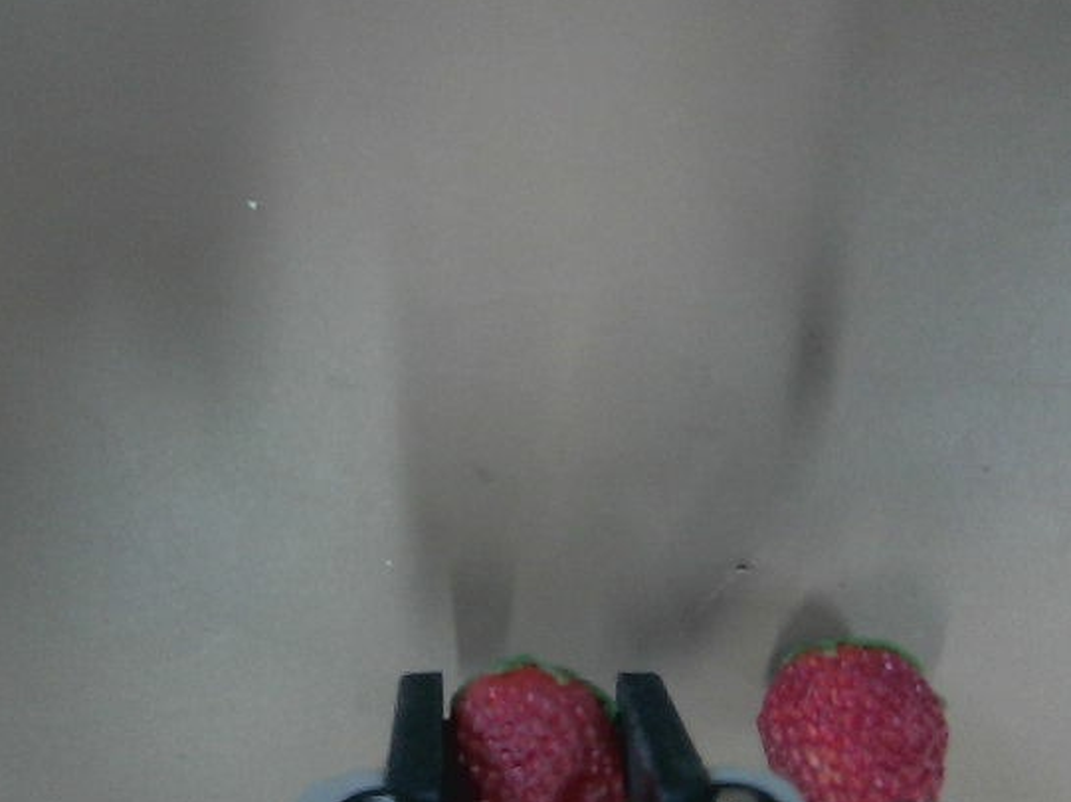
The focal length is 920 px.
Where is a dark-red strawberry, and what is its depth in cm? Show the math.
Position in the image: (850, 725)
Edges: (769, 758), (940, 701)
Apparent size = √((940 - 769)² + (758 - 701)²) = 180 px
Physical size ≈ 3.0 cm
Distance from the camera = focal length · physical size / apparent size = 920 · 3.0 / 180 = 15.3 cm
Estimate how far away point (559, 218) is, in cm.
14.9
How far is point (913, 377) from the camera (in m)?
0.16
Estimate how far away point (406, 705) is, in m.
0.14
